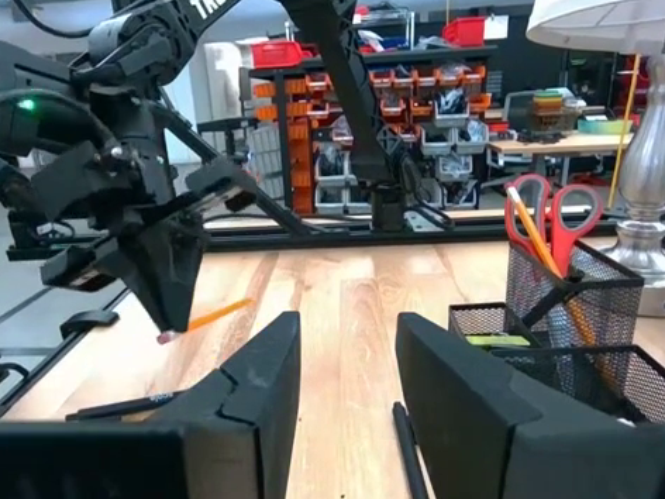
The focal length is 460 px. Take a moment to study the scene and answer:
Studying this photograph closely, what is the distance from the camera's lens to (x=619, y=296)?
0.320m

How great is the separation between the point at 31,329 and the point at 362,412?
95.60 inches

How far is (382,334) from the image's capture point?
18.04 inches

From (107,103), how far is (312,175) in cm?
230.7

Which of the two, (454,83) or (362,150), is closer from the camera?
(362,150)

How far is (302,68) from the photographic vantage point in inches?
94.05

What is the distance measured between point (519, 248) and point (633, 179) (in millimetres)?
187

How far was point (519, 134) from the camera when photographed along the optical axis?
2.525 metres

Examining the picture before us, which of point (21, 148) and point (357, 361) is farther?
point (357, 361)

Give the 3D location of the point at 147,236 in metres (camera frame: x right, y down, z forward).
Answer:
(-0.131, -0.009, 0.311)

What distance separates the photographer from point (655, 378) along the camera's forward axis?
314mm

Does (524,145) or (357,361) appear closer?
(357,361)

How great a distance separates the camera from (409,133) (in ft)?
7.196

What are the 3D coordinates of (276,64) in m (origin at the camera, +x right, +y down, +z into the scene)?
(-0.305, -1.001, 2.428)

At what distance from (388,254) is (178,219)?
40.3cm

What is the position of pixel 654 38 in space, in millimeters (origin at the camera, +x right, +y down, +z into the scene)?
(351, -231, 516)

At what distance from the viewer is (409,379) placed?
93 millimetres

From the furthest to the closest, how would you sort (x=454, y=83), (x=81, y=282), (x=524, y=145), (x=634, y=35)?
(x=524, y=145) > (x=454, y=83) > (x=634, y=35) > (x=81, y=282)

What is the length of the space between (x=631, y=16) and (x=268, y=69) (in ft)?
7.127

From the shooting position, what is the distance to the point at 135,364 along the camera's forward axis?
41.8cm

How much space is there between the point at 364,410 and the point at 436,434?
0.940ft

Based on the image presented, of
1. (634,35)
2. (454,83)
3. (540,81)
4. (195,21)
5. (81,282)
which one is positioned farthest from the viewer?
(540,81)

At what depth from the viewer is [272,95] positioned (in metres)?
2.533
